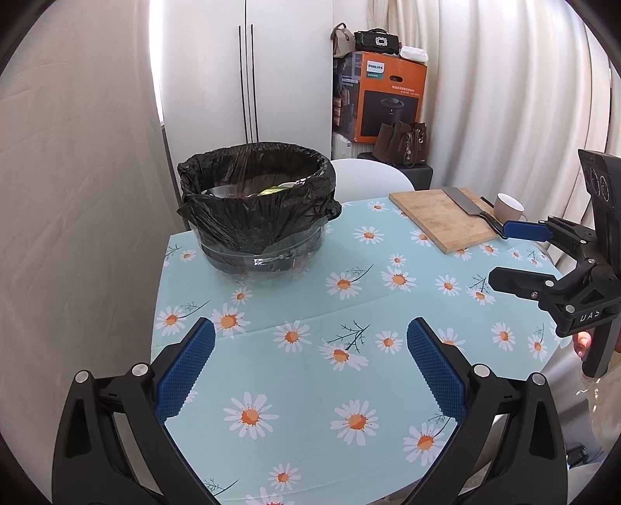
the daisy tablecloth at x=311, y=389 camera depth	0.276 m
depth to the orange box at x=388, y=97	1.047 m
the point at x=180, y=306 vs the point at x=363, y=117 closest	the point at x=180, y=306
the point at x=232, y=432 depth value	0.224 m
